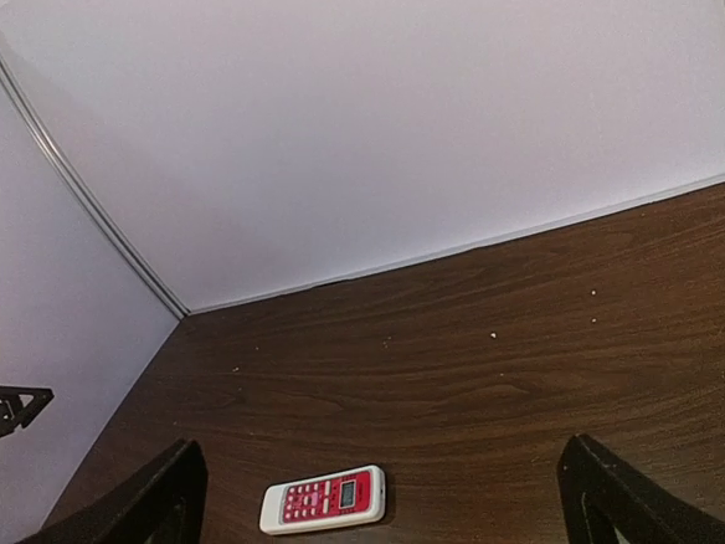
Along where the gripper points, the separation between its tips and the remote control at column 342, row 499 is 5.6 in.
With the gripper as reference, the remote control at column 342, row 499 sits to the left.
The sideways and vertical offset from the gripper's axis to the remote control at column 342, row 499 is 1.3 in left and 9.8 in down.
